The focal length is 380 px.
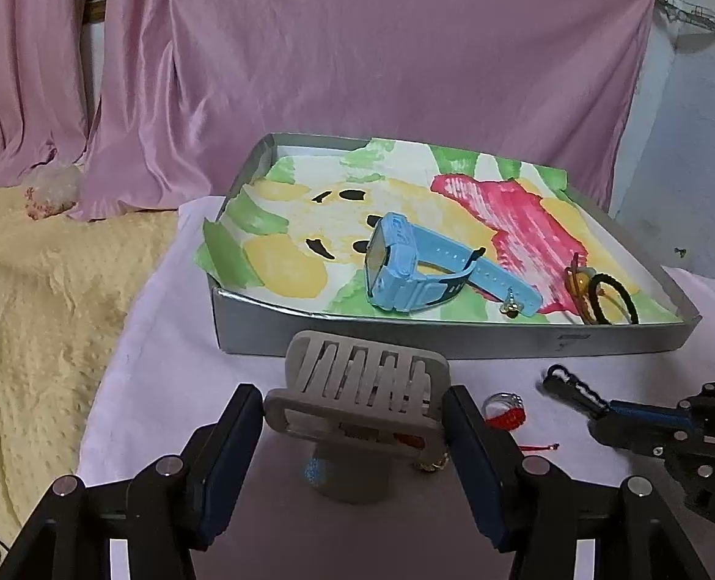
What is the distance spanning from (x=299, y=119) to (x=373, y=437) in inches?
34.89

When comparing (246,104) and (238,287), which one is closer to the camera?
(238,287)

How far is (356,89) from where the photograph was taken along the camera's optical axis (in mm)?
845

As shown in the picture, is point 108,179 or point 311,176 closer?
point 311,176

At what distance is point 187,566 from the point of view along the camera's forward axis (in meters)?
0.048

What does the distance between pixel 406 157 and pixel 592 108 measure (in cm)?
96.4

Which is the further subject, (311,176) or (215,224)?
(311,176)

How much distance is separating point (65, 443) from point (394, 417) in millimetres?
411

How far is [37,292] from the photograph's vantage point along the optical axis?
50.7 cm

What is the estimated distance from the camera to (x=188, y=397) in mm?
147

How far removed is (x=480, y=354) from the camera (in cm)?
18.4

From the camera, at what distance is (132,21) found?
61.9cm

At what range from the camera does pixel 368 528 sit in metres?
0.117

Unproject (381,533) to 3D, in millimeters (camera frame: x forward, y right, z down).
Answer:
(116, 9, 89)

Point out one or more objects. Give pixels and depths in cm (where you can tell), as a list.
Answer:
- small wire rack (692,16)
- grey hair clip (365,391): 11.1 cm

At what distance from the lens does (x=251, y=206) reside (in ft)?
0.821

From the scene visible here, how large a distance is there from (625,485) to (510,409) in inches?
4.05

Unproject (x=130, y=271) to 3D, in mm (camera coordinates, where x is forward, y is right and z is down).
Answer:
(557, -386, -32)
